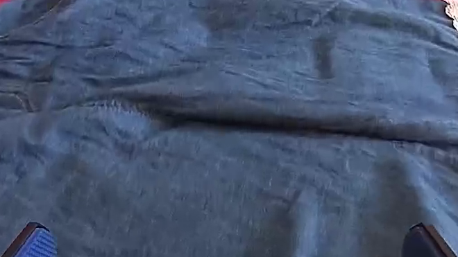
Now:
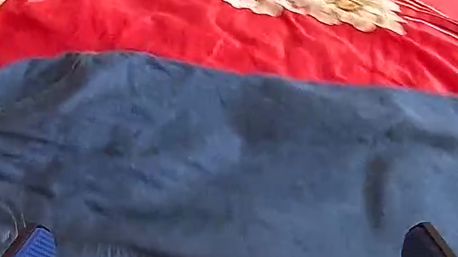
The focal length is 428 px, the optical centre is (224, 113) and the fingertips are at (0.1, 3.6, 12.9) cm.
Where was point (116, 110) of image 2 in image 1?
[104, 15]
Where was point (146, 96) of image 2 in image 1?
[128, 2]
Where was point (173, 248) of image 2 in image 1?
[158, 93]
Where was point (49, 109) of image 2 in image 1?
[47, 19]
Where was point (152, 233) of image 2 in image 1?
[139, 88]
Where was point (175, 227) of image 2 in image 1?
[158, 83]
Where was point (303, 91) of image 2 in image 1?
out of view
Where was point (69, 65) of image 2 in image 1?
out of view
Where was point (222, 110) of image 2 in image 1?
[191, 10]
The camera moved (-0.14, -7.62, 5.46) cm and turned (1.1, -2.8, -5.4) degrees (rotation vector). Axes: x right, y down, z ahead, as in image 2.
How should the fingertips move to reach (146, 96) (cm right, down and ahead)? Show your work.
Same point in image 1: (128, 2)
Lens distortion: small
With the camera's turn undone = (128, 2) rotated by (-1.1, 2.8, 5.4) degrees = (160, 4)
Shift in y = 4 - 96 = -92 px
Pixels from centre = 4 - 113 = -109 px
Depth = (focal length * move down - pixels from centre * move ahead) / shift = (428 * (-7.62) - (-109) * 5.46) / (-92) = (-3261.36 - (-595.14)) / (-92) = -2666.22 / (-92) = 29.0 cm
Right of the camera = (x - centre x) * depth / focal length = (146 - 224) * 29.0 / 428 = -5.3 cm
Down from the camera = (y - centre y) * depth / focal length = (96 - 113) * 29.0 / 428 = -1.2 cm
From the fingertips = (right, down, depth) - fingertips = (-5.3, -1.2, 29.0) - (0.1, 3.6, 12.9) = (-5.4, -4.8, 16.1) cm
Between the fingers? no
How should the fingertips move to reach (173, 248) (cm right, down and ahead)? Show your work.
Same point in image 1: (158, 93)
Lens distortion: small
With the camera's turn undone = (158, 93) rotated by (-1.1, 2.8, 5.4) degrees = (181, 96)
Shift in y = 96 - 248 = -152 px
Pixels from centre = 96 - 113 = -17 px
Depth = (focal length * move down - pixels from centre * move ahead) / shift = (428 * (-7.62) - (-17) * 5.46) / (-152) = (-3261.36 - (-92.82)) / (-152) = -3168.54 / (-152) = 20.8 cm
Right of the camera ≈ -2.6 cm
Down from the camera ≈ 6.9 cm
From the fingertips = (right, down, depth) - fingertips = (-2.6, 6.9, 20.8) - (0.1, 3.6, 12.9) = (-2.7, 3.3, 7.9) cm
Between the fingers? no
